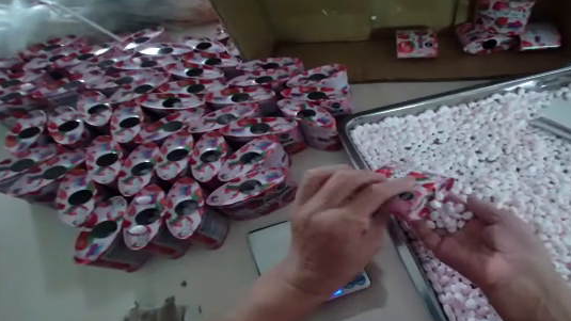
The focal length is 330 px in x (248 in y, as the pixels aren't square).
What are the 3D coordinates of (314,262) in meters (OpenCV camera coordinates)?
(0.022, 0.106, 0.261)

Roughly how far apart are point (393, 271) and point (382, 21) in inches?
20.98

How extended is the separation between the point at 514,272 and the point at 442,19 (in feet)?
1.841

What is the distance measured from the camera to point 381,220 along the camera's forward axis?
0.923ft

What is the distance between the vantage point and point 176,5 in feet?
2.353

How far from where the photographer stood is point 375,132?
17.94 inches

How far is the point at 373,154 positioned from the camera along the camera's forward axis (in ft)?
1.435

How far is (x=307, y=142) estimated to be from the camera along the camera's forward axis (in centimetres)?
47.5

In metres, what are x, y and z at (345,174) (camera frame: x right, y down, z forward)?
(0.045, 0.014, 0.255)

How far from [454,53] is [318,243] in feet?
1.675

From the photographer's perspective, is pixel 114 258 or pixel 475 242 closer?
pixel 475 242

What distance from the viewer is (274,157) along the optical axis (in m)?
0.432

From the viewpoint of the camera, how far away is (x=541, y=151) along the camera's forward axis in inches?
14.60

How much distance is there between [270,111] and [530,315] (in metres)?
0.451

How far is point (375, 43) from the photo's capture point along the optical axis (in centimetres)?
59.7

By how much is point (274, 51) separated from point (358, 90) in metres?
0.204

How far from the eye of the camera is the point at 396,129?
0.449 meters

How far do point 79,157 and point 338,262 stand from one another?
1.183 feet

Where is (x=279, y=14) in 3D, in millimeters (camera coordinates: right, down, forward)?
(-3, -320, 606)
